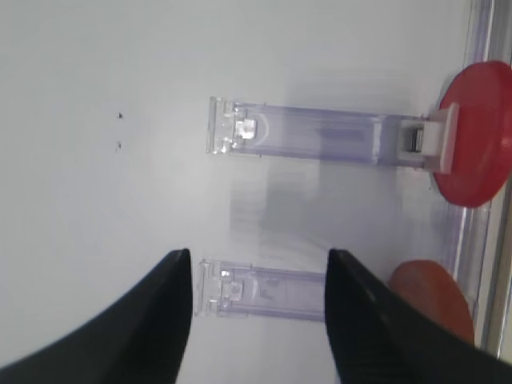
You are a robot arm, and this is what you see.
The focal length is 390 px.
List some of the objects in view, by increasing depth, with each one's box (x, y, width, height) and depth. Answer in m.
red plastic disc: [434, 62, 78, 145], 0.194 m
white plastic clip: [398, 103, 61, 71], 0.222 m
clear plastic rail: [207, 98, 251, 75], 0.267 m
clear plastic strip: [195, 260, 130, 62], 0.278 m

